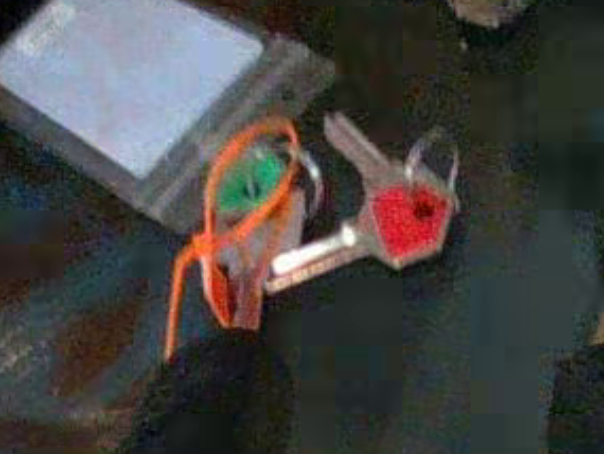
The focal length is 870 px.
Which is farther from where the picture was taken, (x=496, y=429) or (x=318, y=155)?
(x=318, y=155)

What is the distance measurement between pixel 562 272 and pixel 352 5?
0.103m

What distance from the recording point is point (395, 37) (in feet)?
0.844

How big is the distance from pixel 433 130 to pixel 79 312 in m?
0.109

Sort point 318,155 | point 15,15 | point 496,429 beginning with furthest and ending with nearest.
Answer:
point 15,15 > point 318,155 > point 496,429

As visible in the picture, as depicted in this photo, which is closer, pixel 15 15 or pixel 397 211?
pixel 397 211

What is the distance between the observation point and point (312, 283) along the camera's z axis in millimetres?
230

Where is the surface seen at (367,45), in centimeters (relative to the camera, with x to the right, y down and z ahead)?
(1.9, -5.1, 25.8)

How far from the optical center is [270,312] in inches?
9.03

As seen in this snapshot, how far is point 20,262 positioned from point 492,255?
135 millimetres

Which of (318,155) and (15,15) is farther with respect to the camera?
(15,15)

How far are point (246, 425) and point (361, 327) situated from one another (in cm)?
14.1

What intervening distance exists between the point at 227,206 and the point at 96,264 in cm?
4.4

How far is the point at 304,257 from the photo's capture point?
0.228 meters

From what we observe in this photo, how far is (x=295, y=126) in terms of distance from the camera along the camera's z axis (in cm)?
24.9

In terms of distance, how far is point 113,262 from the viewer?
9.82 inches

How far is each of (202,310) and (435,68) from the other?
0.093 metres

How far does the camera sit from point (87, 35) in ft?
0.938

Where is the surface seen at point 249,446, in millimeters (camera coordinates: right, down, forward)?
(-5, 21, 81)

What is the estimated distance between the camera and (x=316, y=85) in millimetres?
253

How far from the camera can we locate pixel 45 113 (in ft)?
0.907

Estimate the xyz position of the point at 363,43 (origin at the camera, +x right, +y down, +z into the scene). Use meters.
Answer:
(0.018, -0.052, 0.259)

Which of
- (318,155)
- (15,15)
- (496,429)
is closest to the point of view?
(496,429)
